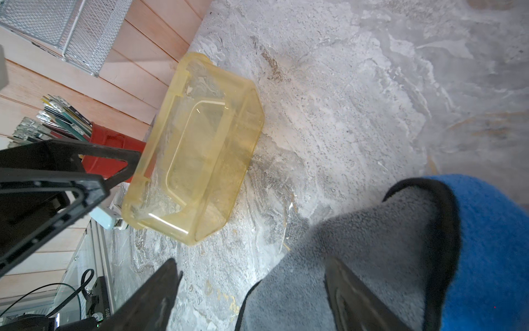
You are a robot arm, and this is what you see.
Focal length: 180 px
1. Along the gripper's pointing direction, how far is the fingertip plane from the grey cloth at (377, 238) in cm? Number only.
2.1
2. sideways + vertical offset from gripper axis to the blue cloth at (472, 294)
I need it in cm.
10.8 right, 0.7 down
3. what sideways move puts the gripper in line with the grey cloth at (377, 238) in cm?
7.6 right
